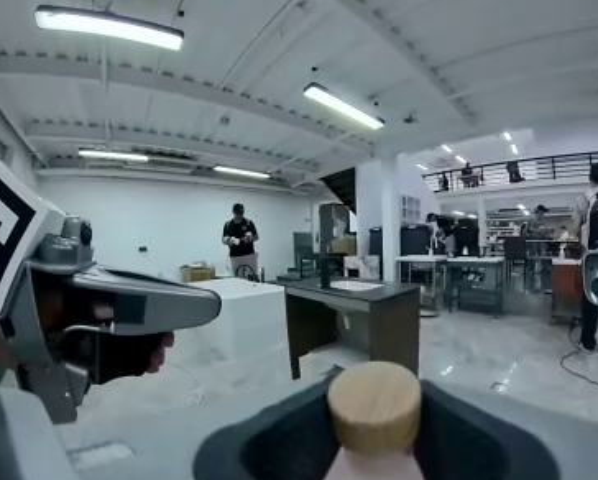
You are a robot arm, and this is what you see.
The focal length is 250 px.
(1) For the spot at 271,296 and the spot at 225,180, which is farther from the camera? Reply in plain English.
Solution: That would be the spot at 225,180.
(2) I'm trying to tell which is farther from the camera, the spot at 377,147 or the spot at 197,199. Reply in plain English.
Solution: I think the spot at 197,199.
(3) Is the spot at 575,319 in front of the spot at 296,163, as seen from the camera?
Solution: yep
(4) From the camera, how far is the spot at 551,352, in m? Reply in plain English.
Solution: 1.28 m.
